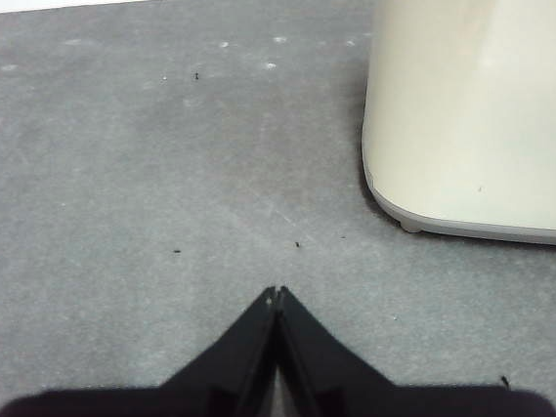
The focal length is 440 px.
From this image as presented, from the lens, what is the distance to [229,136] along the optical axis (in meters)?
0.360

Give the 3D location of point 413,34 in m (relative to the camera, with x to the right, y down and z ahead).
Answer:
(0.058, -0.074, 0.192)

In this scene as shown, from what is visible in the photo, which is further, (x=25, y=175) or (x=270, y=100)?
(x=270, y=100)

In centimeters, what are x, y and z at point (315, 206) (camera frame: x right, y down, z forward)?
(2.4, -0.1, 28.9)

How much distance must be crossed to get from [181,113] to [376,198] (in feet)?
0.676

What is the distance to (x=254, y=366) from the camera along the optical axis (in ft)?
0.285

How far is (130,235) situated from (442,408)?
249 millimetres

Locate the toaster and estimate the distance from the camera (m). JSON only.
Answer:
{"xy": [474, 113], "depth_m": 0.195}

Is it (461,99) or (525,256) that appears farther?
(525,256)

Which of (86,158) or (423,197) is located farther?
(86,158)

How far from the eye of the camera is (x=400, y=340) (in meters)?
0.212

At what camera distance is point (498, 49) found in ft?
0.574

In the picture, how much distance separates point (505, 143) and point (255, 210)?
5.90 inches

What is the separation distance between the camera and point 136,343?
0.716ft

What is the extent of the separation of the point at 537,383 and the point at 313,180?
0.175 m

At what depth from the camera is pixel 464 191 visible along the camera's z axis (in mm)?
223

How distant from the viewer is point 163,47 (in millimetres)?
511

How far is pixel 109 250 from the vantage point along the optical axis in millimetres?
267
